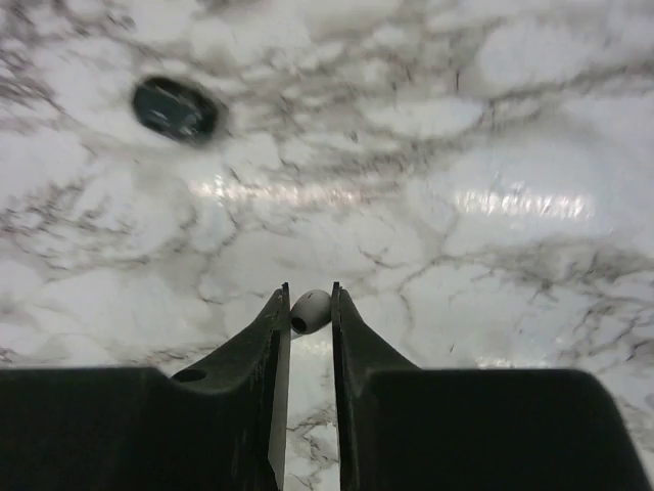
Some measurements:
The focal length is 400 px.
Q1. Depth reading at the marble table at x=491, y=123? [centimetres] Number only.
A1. 25.9

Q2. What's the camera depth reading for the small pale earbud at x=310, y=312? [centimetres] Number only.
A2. 14.0

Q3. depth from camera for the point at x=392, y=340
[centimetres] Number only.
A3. 27.4

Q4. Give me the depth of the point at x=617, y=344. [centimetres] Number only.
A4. 24.7

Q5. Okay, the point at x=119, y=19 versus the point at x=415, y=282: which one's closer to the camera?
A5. point at x=415, y=282

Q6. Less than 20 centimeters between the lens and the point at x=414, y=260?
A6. no

